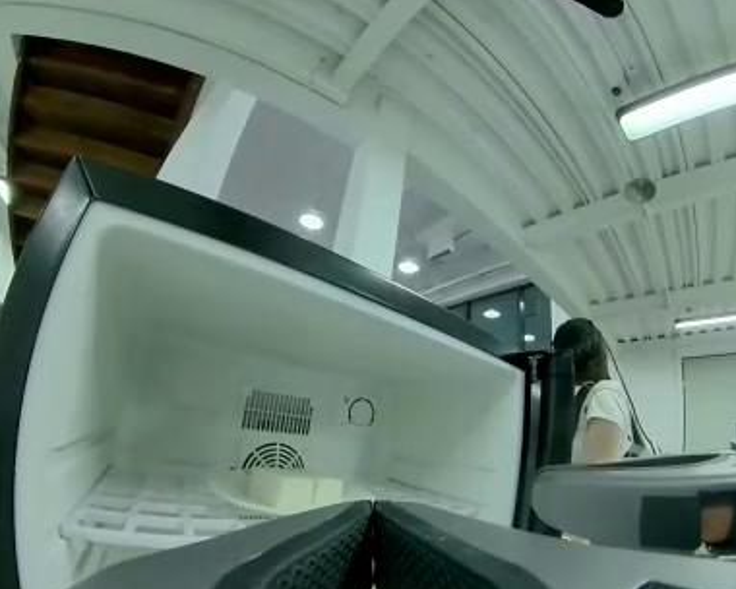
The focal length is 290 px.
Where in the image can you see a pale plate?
[233,495]

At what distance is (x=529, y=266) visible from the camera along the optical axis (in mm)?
3393

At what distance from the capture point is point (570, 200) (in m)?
2.770

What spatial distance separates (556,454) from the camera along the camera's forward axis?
248 mm

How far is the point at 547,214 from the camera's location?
3.059 meters

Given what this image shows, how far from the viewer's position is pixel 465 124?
234.7 centimetres

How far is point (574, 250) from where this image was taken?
3433 millimetres

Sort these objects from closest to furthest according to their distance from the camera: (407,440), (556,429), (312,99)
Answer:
(556,429) < (407,440) < (312,99)

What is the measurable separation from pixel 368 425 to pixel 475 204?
2.733 m

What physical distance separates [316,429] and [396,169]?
2.014 meters

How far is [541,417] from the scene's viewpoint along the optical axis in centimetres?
27.1

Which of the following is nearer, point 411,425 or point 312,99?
point 411,425

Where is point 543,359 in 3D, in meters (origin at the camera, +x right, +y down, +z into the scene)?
(0.198, 0.066, 0.294)

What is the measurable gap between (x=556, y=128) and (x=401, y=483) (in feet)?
9.526

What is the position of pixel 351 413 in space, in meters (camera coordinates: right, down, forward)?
(-0.023, 0.162, 0.375)

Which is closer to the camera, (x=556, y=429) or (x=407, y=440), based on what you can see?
(x=556, y=429)

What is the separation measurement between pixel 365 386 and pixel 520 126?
272.6 centimetres

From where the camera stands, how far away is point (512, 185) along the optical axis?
9.214ft
